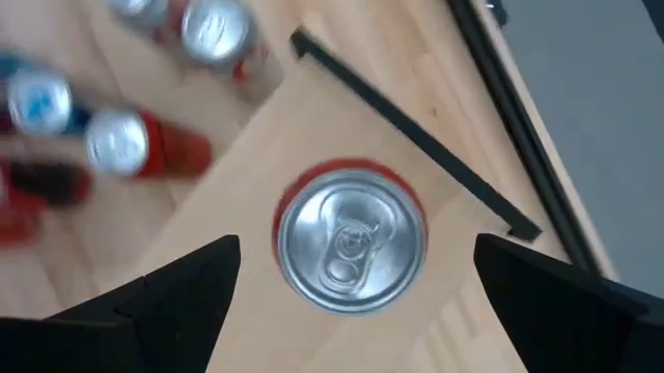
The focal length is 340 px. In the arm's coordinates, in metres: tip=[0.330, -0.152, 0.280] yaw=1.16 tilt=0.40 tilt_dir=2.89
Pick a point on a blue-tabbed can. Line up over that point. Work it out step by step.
Blue-tabbed can: at (47, 113)
Spot straight below the gripper: (354, 213)
Gap right in the image ≈ -0.248 m
Gap up in the image ≈ 0.085 m
Image right, in the arm's axes = (cos(yaw), sin(yaw)) = (cos(1.16), sin(1.16)) = (0.399, 0.917)
Image up, in the arm's axes = (-sin(yaw), cos(yaw)) = (-0.917, 0.399)
Move = gap right · image right + gap up · image up = -0.248 · (0.399, 0.917) + 0.085 · (-0.917, 0.399) = (-0.177, -0.194) m
Target = tip + move = (0.330, -0.152) + (-0.177, -0.194) = (0.153, -0.346) m
Length of the move = √((-0.177)² + (-0.194)²) = 0.263 m
Already lined up (within 0.02 m)? 0.263 ≥ 0.02, so no
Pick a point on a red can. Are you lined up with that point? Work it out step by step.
Red can: at (43, 185)
Spot straight below the gripper: (354, 213)
Gap right in the image ≈ -0.316 m
Gap up in the image ≈ 0.029 m
Image right, in the arm's axes = (cos(yaw), sin(yaw)) = (cos(1.16), sin(1.16)) = (0.399, 0.917)
Image up, in the arm's axes = (-sin(yaw), cos(yaw)) = (-0.917, 0.399)
Move = gap right · image right + gap up · image up = -0.316 · (0.399, 0.917) + 0.029 · (-0.917, 0.399) = (-0.153, -0.278) m
Target = tip + move = (0.330, -0.152) + (-0.153, -0.278) = (0.177, -0.430) m
Length of the move = √((-0.153)² + (-0.278)²) = 0.317 m
Lined up (within 0.02 m)? 0.317 ≥ 0.02, so no
